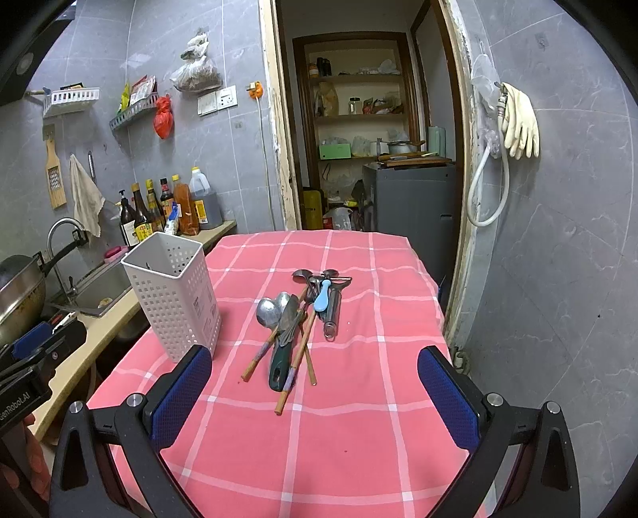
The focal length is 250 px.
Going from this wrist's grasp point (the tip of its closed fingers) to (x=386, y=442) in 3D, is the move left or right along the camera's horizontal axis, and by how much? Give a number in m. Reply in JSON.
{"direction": "right", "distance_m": 0.068}

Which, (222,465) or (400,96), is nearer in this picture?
(222,465)

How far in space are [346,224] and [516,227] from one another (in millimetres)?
1252

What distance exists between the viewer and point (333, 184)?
80.08 inches

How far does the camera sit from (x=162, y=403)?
6.2 centimetres

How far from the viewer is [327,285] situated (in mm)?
431

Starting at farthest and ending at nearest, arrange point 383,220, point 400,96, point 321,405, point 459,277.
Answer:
point 400,96, point 383,220, point 459,277, point 321,405

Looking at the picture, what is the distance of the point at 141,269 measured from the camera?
227 mm

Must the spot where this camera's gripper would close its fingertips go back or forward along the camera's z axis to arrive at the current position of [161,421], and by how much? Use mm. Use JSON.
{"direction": "back", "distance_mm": 72}

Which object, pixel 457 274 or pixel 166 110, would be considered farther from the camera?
pixel 457 274

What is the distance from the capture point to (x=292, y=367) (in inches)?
11.24

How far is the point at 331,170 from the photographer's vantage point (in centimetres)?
198.1

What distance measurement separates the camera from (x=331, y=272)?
477 mm

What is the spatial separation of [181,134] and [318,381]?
102.2 cm

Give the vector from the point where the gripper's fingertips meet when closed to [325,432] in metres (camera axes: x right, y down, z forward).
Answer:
(0.009, 0.118, 0.081)

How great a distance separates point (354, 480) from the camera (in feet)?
0.524

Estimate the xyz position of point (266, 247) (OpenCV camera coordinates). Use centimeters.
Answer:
(-11.8, -7.4, 58.3)

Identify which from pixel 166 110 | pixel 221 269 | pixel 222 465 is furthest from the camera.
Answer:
pixel 166 110

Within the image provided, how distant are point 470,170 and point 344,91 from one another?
5.051 ft

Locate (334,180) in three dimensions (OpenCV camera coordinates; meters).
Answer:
(0.168, -0.849, 2.021)

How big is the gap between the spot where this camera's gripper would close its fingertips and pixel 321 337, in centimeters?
21.7

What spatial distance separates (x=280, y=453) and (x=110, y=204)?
3.661 feet

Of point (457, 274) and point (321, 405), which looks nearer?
point (321, 405)

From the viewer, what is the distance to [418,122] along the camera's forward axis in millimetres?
1544

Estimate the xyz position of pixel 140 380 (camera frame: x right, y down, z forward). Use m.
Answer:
(-0.235, 0.138, 0.246)

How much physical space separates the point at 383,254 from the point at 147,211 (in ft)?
2.820

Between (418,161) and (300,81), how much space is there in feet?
4.063
